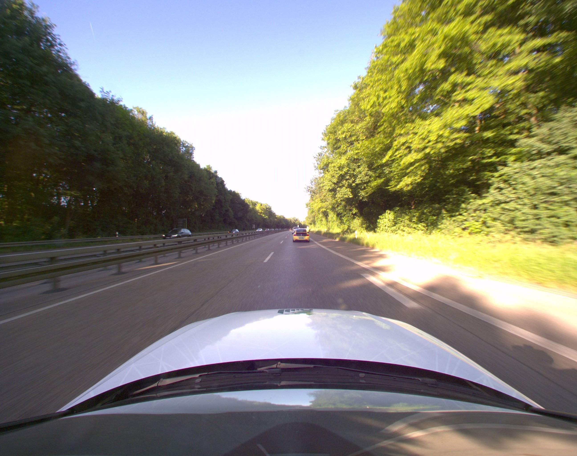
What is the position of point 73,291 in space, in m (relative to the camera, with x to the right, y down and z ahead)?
(-5.46, 1.60, 5.37)

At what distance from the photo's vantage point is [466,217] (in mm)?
12170

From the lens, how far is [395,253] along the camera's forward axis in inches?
500

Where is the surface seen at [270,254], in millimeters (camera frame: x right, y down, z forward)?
(-1269, 1566, 12268)

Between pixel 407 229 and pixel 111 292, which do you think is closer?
pixel 111 292

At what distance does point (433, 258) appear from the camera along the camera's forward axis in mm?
9467

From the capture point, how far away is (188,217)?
49.5m

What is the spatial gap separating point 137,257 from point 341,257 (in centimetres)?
875

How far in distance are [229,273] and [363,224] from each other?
79.4 ft

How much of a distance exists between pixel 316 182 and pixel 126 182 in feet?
77.0

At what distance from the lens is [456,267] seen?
8.03 metres

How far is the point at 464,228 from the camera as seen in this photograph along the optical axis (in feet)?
43.2

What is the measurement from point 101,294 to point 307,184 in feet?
101

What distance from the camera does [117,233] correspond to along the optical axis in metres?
30.3

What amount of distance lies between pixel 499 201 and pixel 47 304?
642 inches

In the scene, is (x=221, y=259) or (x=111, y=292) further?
(x=221, y=259)

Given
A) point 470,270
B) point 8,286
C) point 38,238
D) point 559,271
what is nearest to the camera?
point 8,286

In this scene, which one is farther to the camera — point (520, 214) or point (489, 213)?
point (489, 213)

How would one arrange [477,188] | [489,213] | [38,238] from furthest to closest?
[38,238], [477,188], [489,213]

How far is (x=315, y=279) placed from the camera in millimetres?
6297

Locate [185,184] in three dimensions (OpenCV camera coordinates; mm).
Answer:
(-19377, -7625, 39000)

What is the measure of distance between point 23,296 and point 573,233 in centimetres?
1637

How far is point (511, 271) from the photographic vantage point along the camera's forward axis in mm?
6091
